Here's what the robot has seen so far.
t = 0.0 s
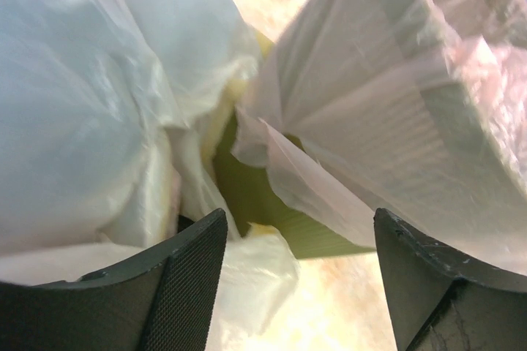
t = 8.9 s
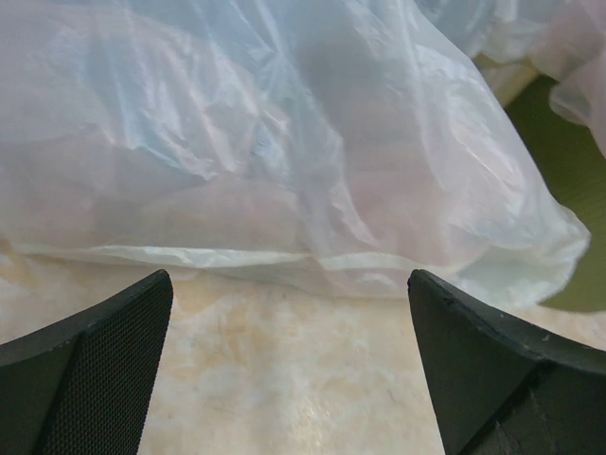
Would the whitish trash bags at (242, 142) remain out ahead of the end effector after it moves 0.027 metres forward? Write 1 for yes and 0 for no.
1
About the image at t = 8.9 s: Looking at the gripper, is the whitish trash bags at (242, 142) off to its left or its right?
left
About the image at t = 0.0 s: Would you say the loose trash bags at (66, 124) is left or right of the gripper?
left
